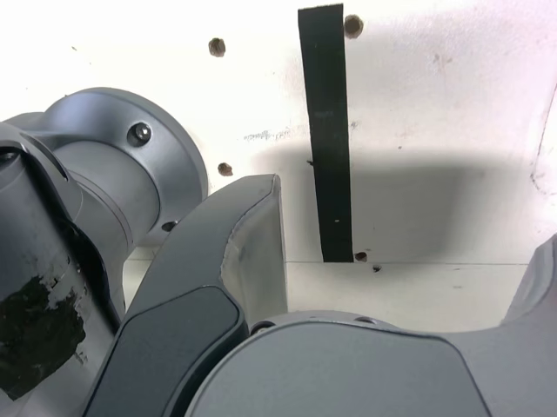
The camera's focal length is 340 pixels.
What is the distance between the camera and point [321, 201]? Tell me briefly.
That's 8.0 inches.
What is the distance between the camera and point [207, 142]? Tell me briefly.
That's 7.6 inches.
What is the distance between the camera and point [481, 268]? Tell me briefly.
That's 8.4 inches.
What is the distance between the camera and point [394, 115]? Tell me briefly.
That's 6.6 inches.
